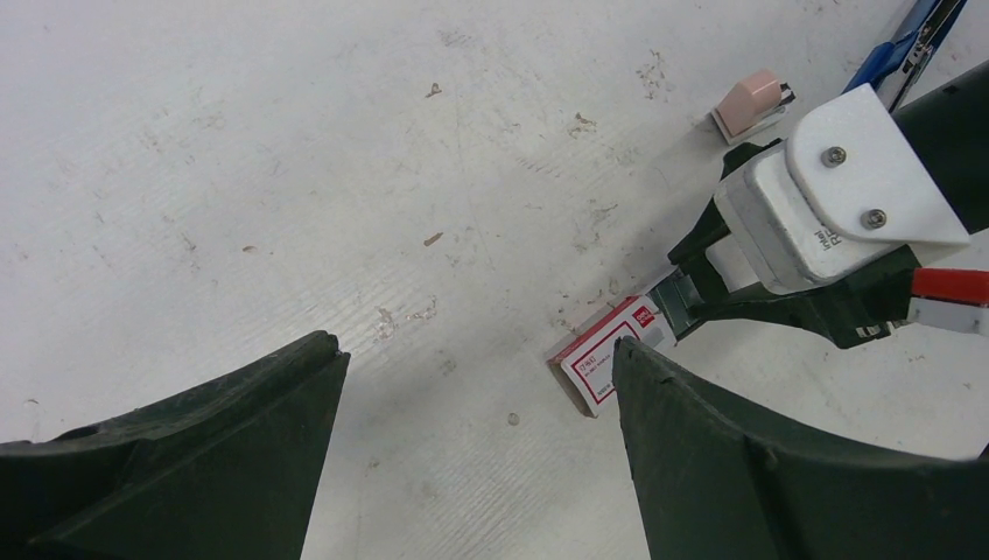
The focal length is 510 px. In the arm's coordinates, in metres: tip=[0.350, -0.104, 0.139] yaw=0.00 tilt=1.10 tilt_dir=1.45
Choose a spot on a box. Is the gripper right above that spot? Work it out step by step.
Box: pixel (582, 364)
Where the gripper would land: (426, 364)
Error right in the image ≈ 0.084 m
Error up in the image ≈ 0.001 m
Image right, in the arm's axes = (cos(yaw), sin(yaw)) = (cos(0.00), sin(0.00)) = (1.000, 0.000)
Image up, in the arm's axes = (-sin(yaw), cos(yaw)) = (0.000, 1.000)
Move = error right × image right + error up × image up = 0.084 × (1.000, 0.000) + 0.001 × (0.000, 1.000) = (0.084, 0.001) m
Target = tip + move = (0.350, -0.104) + (0.084, 0.001) = (0.434, -0.103) m
Distance to move = √(0.084² + 0.001²) = 0.084 m
Lined up (within 0.02 m)? 0.084 ≥ 0.02, so no
